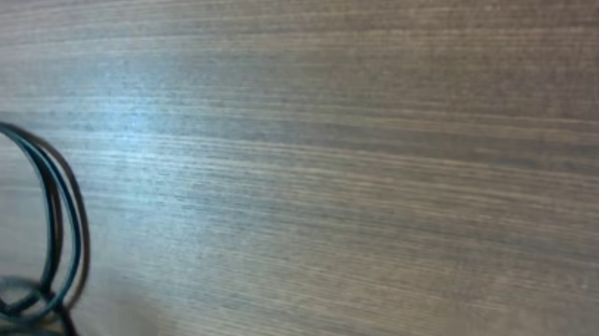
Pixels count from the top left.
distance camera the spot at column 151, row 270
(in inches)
11.6 inches

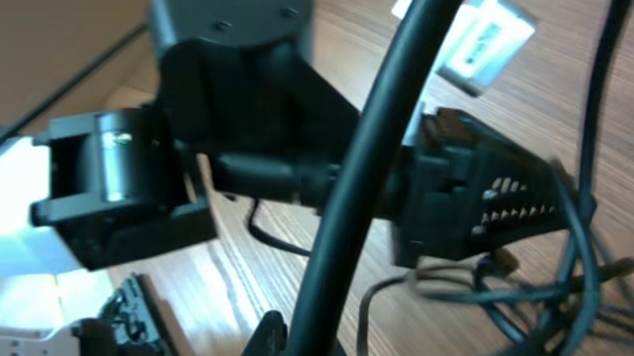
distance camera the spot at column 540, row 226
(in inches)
8.9 inches

